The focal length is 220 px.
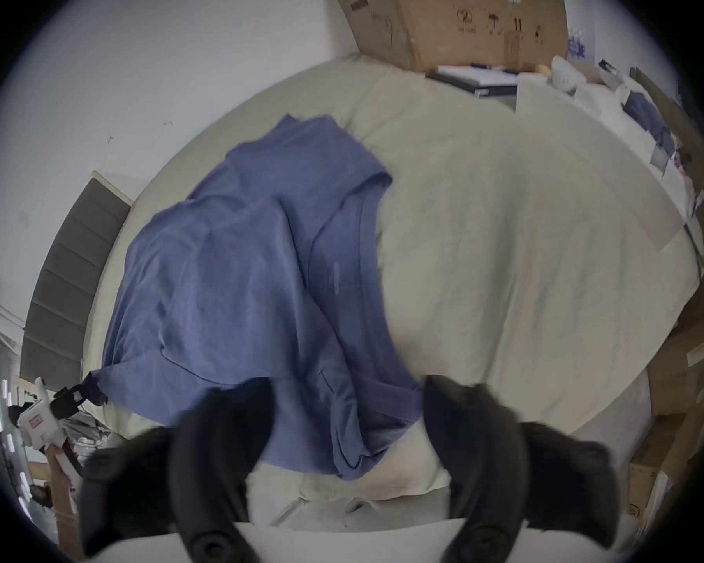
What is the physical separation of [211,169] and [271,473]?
0.536 meters

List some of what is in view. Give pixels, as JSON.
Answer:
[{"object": "shirt", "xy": [233, 268]}]

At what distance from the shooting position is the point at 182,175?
475 millimetres

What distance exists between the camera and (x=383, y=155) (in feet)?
0.736

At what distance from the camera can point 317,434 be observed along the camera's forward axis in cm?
13.5

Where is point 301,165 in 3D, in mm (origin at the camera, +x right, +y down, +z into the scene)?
(-57, -133, 227)

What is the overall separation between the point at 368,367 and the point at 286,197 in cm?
18.5

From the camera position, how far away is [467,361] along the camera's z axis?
127 mm

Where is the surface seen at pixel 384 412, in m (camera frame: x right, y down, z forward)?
(0.023, 0.091, 0.137)

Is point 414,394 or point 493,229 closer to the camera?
point 414,394

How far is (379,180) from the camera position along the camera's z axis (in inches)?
8.04

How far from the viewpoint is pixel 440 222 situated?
0.172 meters

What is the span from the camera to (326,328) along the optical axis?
0.524 feet

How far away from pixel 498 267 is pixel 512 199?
0.246ft

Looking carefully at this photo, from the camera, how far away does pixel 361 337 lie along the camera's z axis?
0.154 m

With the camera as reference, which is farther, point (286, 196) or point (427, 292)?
point (286, 196)

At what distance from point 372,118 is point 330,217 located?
0.197 m

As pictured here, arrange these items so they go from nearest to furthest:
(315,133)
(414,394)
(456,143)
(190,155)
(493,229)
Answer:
(414,394), (493,229), (456,143), (315,133), (190,155)
